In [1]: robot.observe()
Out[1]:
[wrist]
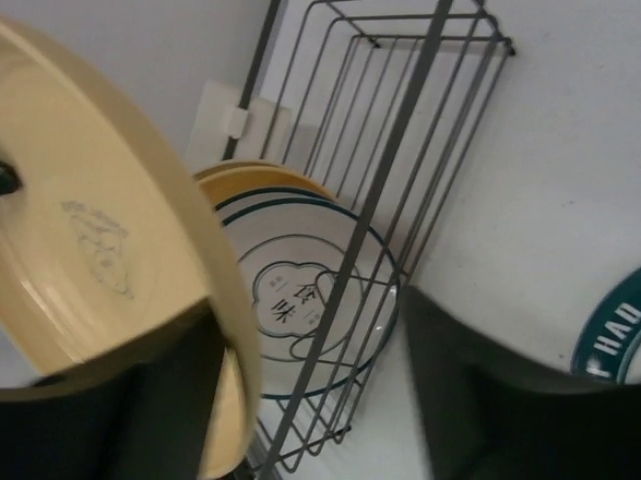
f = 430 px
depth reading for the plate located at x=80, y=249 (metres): 0.20
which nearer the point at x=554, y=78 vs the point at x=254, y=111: point at x=554, y=78
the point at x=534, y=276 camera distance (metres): 0.29
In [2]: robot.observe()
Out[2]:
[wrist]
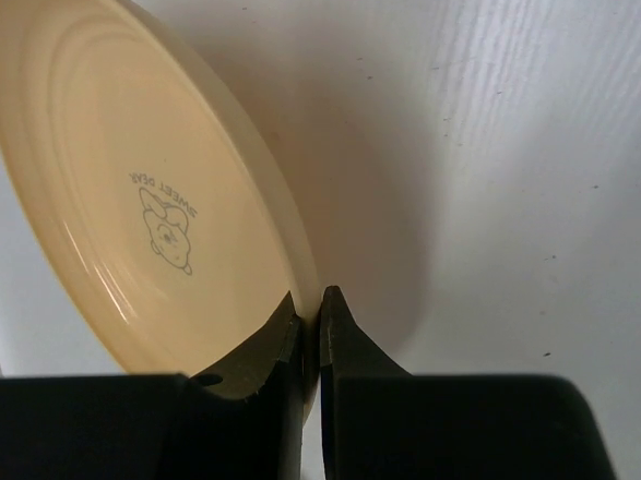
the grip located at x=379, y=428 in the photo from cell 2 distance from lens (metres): 0.03
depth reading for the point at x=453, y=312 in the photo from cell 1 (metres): 0.33
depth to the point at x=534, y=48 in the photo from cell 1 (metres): 0.31
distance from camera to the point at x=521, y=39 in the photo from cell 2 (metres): 0.13
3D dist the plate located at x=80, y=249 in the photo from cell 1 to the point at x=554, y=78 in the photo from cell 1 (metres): 0.31
